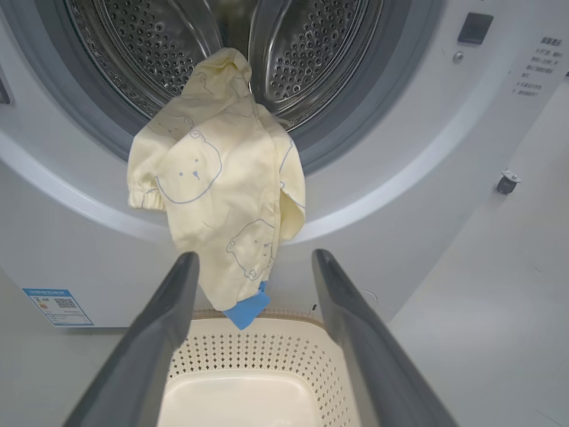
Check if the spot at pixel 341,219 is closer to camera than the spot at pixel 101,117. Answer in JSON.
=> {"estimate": false}
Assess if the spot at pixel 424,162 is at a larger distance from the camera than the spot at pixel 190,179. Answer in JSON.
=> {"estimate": true}
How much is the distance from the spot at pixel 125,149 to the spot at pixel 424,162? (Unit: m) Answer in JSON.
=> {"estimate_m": 0.263}
